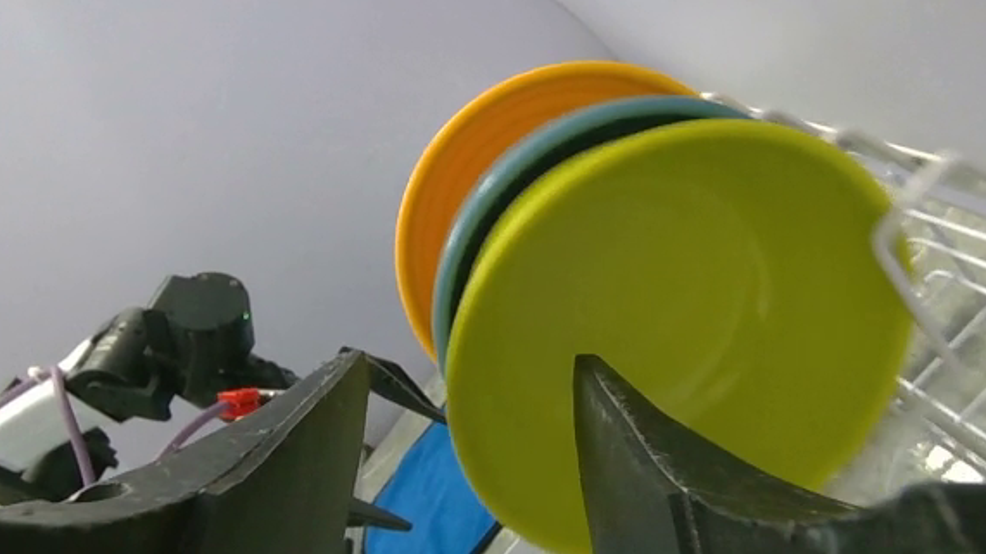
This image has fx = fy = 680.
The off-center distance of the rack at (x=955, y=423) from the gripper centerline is 24 centimeters to the right.
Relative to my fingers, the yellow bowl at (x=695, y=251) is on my right.
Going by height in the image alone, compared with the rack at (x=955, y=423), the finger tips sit higher.
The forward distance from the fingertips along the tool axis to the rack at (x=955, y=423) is 9 centimeters.
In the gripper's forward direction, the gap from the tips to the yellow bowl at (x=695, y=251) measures 5 centimeters.
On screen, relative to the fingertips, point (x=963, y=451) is lower.
